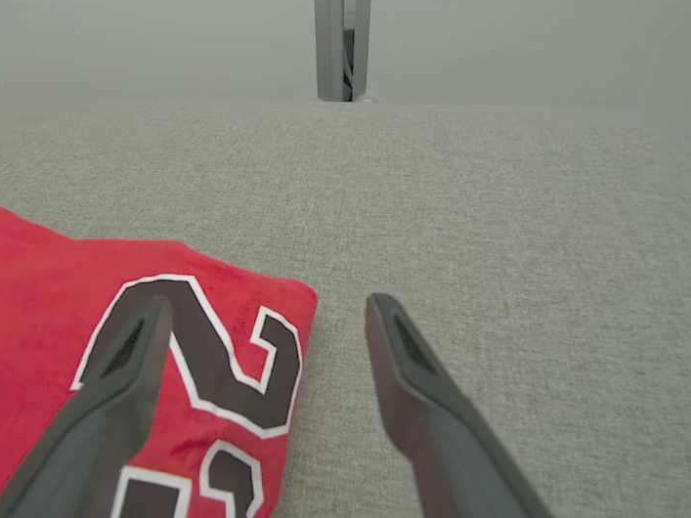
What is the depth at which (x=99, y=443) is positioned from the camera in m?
0.066

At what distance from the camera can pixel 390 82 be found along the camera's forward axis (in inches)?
25.91

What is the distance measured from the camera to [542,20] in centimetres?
59.4

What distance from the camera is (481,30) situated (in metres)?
0.607

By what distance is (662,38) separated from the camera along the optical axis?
1.964 ft

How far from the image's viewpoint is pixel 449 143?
1.067 ft

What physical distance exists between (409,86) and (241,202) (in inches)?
18.35

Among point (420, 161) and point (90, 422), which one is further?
point (420, 161)

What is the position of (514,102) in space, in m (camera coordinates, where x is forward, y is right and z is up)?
(0.659, 0.210, 0.199)

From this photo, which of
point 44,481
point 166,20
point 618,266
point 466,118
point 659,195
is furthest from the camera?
point 166,20

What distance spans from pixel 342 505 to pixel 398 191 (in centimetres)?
17.0

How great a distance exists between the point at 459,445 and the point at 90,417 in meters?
0.056

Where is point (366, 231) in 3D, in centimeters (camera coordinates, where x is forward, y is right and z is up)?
(24.5, 0.9, 1.4)

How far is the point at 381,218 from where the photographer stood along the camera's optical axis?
9.99 inches

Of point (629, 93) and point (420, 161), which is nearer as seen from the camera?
point (420, 161)

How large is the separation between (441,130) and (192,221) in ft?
0.608

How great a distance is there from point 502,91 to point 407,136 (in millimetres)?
382

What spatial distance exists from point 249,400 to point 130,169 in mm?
207

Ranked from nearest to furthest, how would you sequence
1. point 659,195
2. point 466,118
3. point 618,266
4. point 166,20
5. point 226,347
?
point 226,347, point 618,266, point 659,195, point 466,118, point 166,20

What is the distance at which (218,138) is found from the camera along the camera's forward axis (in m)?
0.322

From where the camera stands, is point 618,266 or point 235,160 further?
point 235,160

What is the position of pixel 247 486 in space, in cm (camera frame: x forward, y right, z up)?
(13.0, -2.7, -6.3)

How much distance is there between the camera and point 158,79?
2.155ft
